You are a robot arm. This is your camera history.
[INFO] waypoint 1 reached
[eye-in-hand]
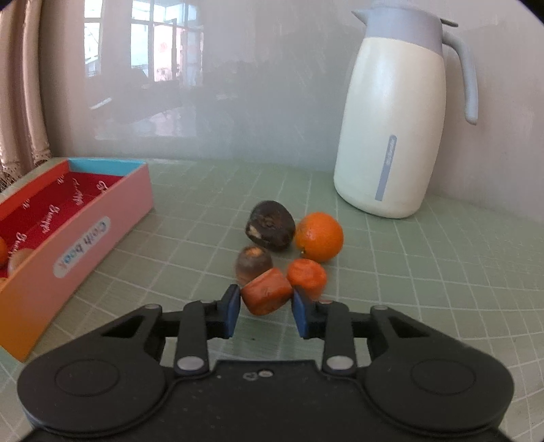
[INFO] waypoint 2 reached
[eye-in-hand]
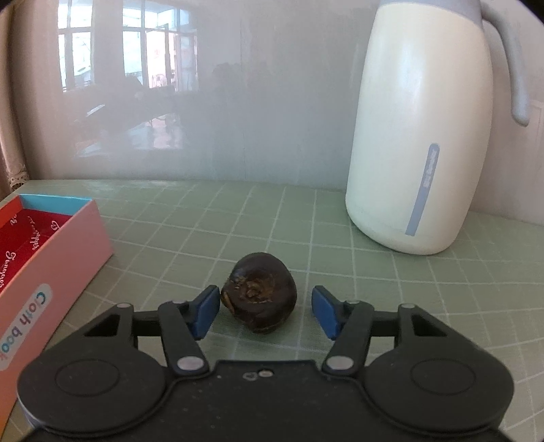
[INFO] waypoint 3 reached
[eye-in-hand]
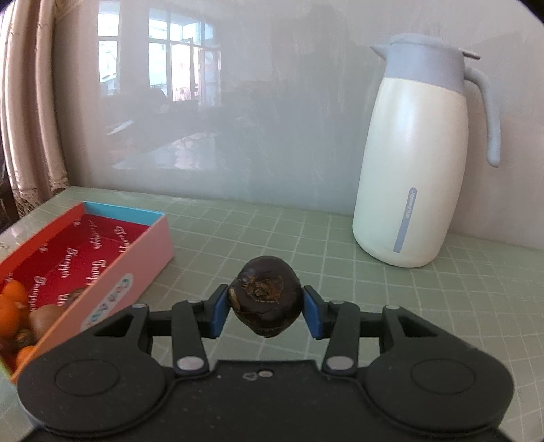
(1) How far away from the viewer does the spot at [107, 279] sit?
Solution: ~19.8cm
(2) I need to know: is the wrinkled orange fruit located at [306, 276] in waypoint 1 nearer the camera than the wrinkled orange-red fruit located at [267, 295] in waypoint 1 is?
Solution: No
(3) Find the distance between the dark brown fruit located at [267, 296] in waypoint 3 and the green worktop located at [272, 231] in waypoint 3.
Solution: ~25.1cm
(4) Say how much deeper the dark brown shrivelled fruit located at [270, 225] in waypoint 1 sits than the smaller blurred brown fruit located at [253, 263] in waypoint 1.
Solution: ~3.9cm
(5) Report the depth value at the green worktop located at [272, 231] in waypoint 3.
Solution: ~35.9cm
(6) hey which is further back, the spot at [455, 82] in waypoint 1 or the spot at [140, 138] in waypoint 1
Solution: The spot at [140, 138] in waypoint 1
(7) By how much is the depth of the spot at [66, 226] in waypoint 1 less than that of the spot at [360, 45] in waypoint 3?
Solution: 11.9cm
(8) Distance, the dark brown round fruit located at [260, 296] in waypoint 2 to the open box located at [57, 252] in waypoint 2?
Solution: ~15.6cm
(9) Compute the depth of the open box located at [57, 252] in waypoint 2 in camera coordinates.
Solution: ~14.5cm
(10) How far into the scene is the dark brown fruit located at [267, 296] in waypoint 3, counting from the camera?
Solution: ~10.9cm
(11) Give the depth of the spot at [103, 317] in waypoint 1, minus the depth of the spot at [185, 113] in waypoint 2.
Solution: -15.9cm
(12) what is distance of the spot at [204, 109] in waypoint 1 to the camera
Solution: ~41.1cm
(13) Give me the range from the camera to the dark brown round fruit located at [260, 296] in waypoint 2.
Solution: ~14.7cm
